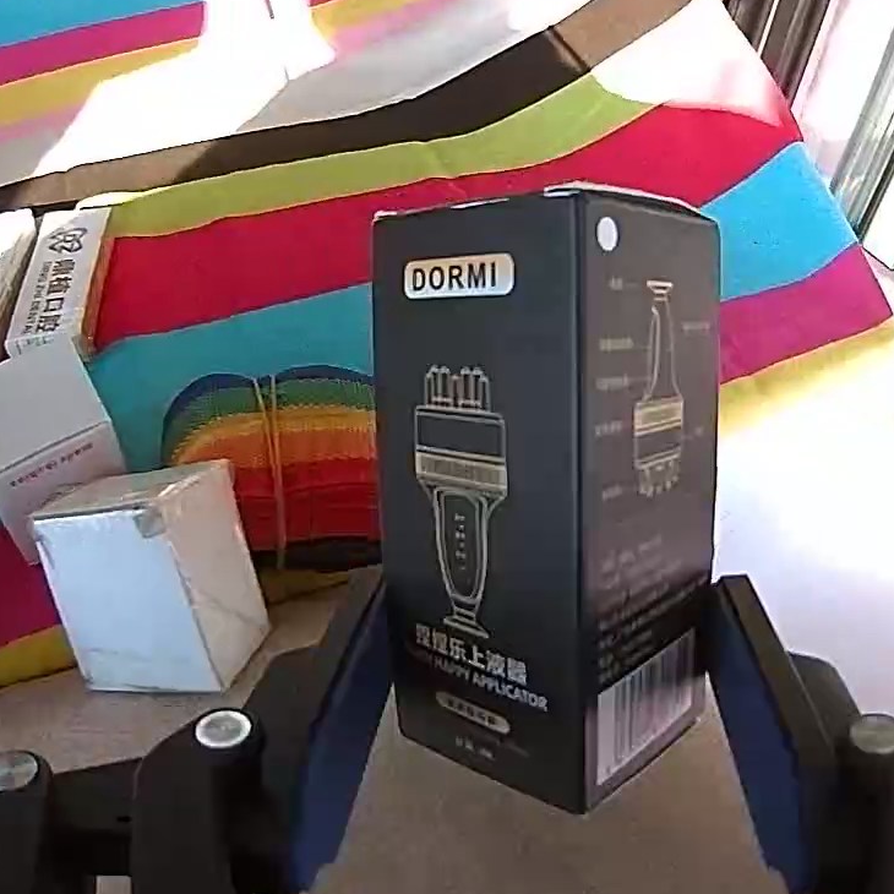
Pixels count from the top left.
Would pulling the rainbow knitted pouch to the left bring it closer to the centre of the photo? No.
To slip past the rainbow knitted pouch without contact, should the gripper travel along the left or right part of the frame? Right.
